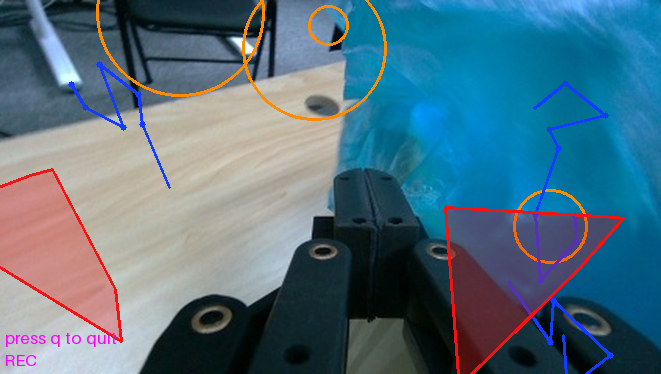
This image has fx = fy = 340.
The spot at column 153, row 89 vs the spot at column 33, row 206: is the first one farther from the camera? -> yes
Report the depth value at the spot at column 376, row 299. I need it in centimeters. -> 8.4 cm
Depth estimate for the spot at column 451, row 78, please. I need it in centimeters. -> 12.4 cm
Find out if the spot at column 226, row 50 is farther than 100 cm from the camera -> yes
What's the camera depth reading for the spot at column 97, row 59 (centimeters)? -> 141.0 cm
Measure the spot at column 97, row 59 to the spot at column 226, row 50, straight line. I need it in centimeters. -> 54.0 cm
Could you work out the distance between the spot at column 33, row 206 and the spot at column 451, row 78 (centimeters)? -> 34.4 cm
